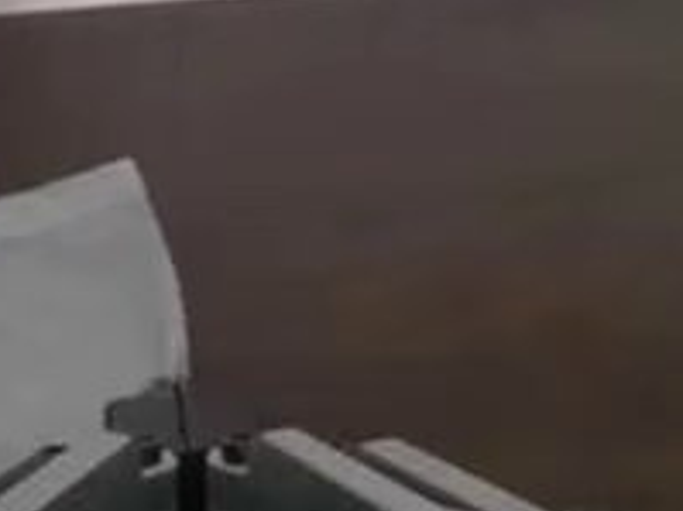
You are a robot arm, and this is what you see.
**Guess how far the surface at 293,313 is from the lens. Roughly is fine. Use a full sentence.**
The image puts the surface at 293,313 at a depth of 12 in.

**Of the surface at 677,502 and the surface at 492,265, which lies nearer to the camera? Use a full sentence.**
Looking at the surface at 677,502 and the surface at 492,265, what sits nearer the lens is the surface at 677,502.

**When you look at this picture and think about how far things are from the camera, which would you say is nearer, the surface at 489,402 or the surface at 640,224? Use a full sentence.**
Comparing the surface at 489,402 and the surface at 640,224, the smaller distance from the camera belongs to the surface at 489,402.

**distance from camera to the surface at 588,437? Roughly is fine. Use a full sentence.**
From where the picture was taken, the surface at 588,437 is about 10 in away.

**I want to know how far the surface at 519,272 is from the camera. Roughly is fine. Use a full sentence.**
The surface at 519,272 appears at a camera distance of 12 in.

